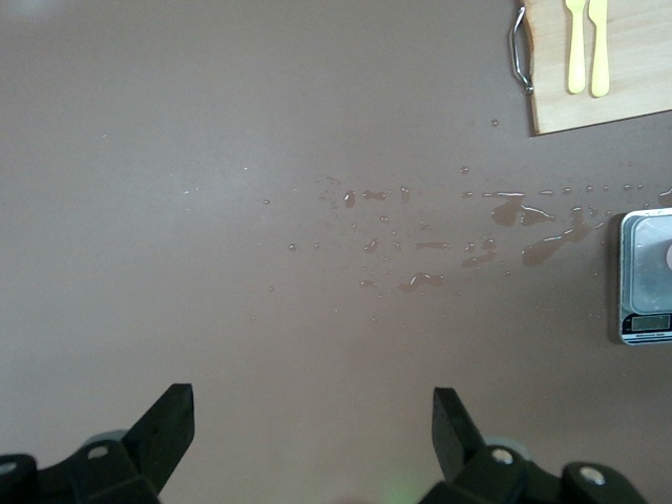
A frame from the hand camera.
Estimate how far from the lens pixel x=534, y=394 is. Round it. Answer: Close to 0.65m.
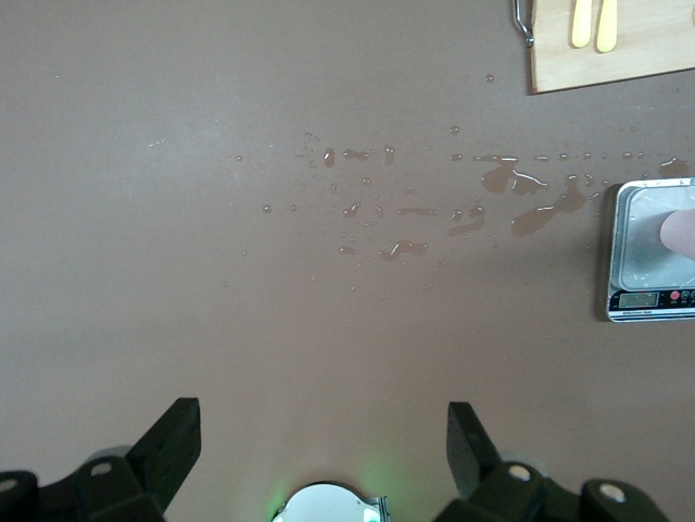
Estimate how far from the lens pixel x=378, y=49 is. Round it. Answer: Close to 0.55m.
